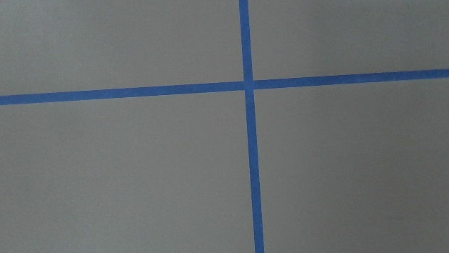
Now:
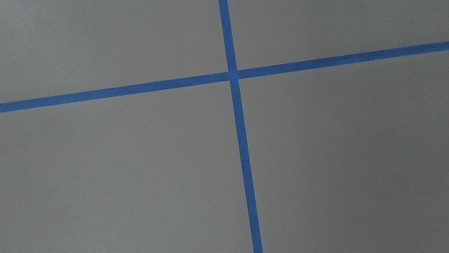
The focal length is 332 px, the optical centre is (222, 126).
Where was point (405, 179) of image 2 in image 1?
[415, 204]
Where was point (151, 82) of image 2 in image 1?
[165, 85]
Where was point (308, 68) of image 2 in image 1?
[324, 84]
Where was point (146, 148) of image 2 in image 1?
[154, 152]
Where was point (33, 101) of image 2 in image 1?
[42, 95]
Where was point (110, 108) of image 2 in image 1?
[120, 109]
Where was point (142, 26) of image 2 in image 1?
[160, 28]
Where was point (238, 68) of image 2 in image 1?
[254, 78]
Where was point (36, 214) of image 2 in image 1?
[36, 212]
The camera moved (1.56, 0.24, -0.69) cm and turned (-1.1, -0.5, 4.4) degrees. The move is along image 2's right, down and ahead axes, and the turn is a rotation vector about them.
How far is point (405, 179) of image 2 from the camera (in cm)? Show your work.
Same point in image 1: (415, 204)
Lens distortion: small
Corrected for the turn = (415, 204) rotated by (1.1, 0.5, -4.4) degrees = (423, 183)
Shift in x = 423 - 405 = 18 px
Pixels from centre = 423 - 222 = 201 px
Depth = (focal length × move right - pixels from centre × move ahead) / shift = (332 × 1.56 - 201 × (-0.69)) / 18 = (517.92 - (-138.69)) / 18 = 656.61 / 18 = 36.5 cm
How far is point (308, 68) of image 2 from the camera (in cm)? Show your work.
Same point in image 1: (324, 84)
Lens distortion: small
Corrected for the turn = (324, 84) rotated by (1.1, 0.5, -4.4) degrees = (324, 70)
Shift in x = 324 - 308 = 16 px
Pixels from centre = 324 - 222 = 102 px
Depth = (focal length × move right - pixels from centre × move ahead) / shift = (332 × 1.56 - 102 × (-0.69)) / 16 = (517.92 - (-70.38)) / 16 = 588.3 / 16 = 36.8 cm
